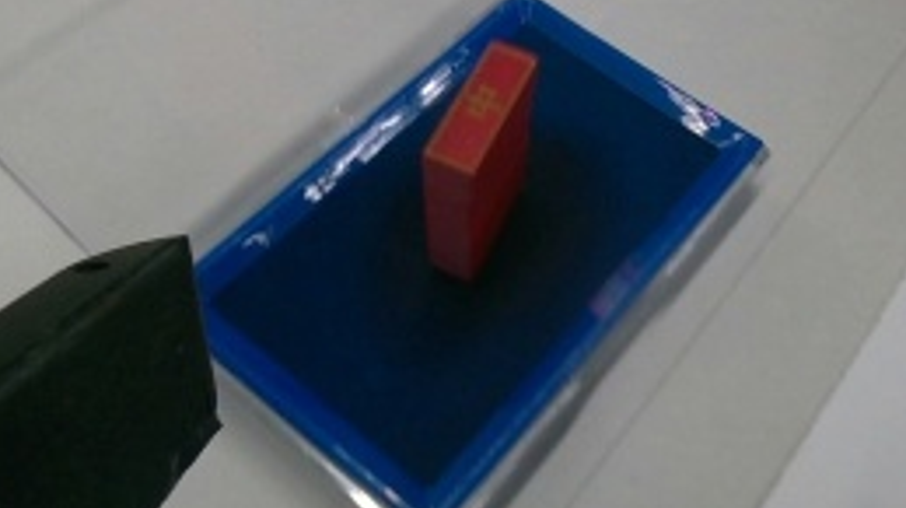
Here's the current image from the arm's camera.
Q: Edge to edge, how wide is the blue tray?
a) 3 centimeters
b) 4 centimeters
c) 6 centimeters
d) 8 centimeters
A: d)
Q: If you measured straight from the blue tray at x=411, y=362 to the red block at x=477, y=148 with a ruler, what would you get?
a) 10 centimeters
b) 38 centimeters
c) 5 centimeters
d) 19 centimeters
A: c)
Q: How far away does the red block sit from the point where this was shot?
a) 4 centimeters
b) 8 centimeters
c) 15 centimeters
A: c)
